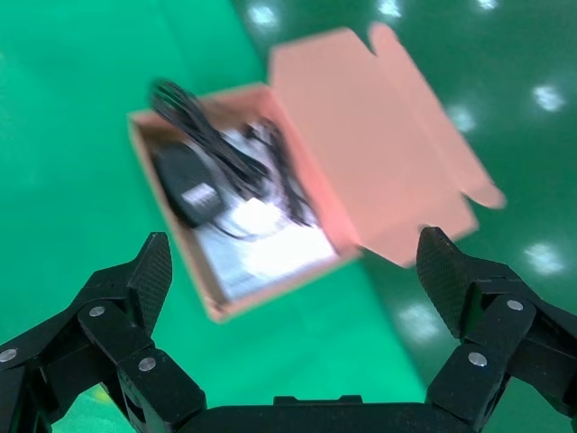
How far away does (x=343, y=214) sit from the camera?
1.556ft

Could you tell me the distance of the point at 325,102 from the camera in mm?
529

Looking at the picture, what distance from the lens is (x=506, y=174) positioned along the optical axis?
23.60 inches

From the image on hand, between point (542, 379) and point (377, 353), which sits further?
point (377, 353)

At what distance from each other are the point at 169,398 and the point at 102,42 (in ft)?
1.86

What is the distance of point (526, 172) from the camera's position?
1.983 ft

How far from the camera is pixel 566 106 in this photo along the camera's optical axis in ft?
2.14

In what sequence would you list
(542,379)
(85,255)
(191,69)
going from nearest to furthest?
(542,379) < (85,255) < (191,69)

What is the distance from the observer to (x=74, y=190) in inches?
16.96

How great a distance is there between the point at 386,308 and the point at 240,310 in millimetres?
197

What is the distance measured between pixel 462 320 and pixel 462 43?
684mm

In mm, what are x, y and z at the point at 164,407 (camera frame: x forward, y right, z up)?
(70, -23, -35)

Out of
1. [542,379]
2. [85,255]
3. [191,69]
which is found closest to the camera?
[542,379]

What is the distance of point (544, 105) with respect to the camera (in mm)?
644

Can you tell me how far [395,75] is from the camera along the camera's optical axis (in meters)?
0.59

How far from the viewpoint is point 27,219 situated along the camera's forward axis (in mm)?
402

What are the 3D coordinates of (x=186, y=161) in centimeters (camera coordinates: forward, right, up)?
(43.8, -11.5, 6.2)

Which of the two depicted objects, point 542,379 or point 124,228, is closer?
point 542,379

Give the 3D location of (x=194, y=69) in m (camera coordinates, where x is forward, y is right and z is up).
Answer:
(0.549, -0.133, 0.206)

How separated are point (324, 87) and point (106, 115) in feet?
0.94

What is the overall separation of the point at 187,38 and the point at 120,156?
0.720 ft

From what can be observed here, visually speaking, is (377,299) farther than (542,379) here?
Yes

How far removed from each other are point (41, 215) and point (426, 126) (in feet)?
1.67
